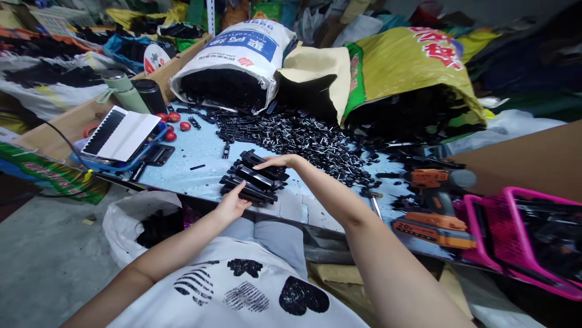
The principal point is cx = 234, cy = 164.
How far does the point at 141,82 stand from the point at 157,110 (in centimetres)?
12.3

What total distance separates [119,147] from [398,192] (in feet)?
3.168

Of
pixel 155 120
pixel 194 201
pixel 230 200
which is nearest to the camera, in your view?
pixel 230 200

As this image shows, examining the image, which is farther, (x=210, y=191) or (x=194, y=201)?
(x=194, y=201)

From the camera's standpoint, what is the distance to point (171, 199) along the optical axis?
759mm

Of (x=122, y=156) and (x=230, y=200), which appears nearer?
(x=230, y=200)

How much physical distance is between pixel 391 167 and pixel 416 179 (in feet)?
0.739

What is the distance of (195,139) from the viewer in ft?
1.896

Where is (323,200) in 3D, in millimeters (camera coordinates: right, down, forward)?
(194, 105, 316)

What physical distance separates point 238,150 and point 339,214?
38.4 cm

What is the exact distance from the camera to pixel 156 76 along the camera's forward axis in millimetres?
569

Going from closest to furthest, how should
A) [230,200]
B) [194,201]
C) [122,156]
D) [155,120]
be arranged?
[230,200], [122,156], [155,120], [194,201]

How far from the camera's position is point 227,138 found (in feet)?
1.906

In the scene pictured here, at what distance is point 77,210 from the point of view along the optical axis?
37.76 inches

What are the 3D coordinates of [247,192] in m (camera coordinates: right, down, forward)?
(0.034, 0.107, 0.414)

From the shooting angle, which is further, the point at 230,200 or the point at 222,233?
the point at 222,233

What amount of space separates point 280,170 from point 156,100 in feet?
1.916

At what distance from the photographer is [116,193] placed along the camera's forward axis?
1063mm

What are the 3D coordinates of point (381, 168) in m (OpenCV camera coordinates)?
(0.606, 0.020, 0.596)

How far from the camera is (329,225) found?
424 millimetres

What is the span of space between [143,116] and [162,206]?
0.744m

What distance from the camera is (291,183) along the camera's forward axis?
19.66 inches

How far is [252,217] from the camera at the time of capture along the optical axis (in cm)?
50.9
